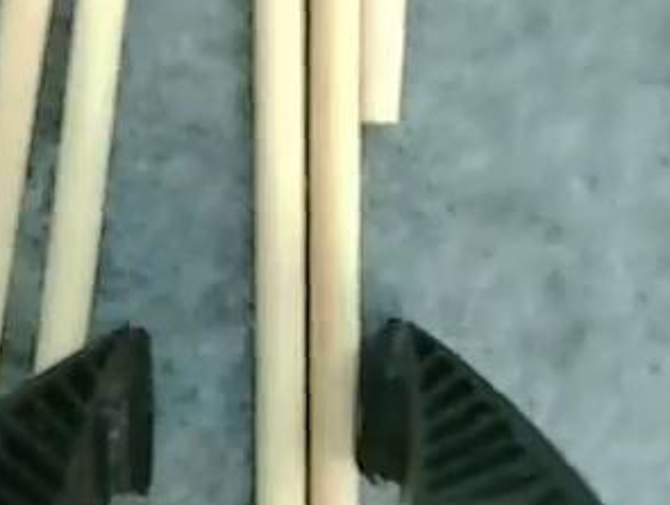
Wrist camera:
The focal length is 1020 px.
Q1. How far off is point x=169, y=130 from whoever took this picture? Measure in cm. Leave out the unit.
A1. 14.7

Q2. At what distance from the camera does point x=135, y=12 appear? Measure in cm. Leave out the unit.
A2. 14.4

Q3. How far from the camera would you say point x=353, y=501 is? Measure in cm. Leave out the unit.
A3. 15.5

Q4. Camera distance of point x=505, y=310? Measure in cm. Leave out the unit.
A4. 15.7

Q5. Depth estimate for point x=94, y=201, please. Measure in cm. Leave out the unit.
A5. 14.1

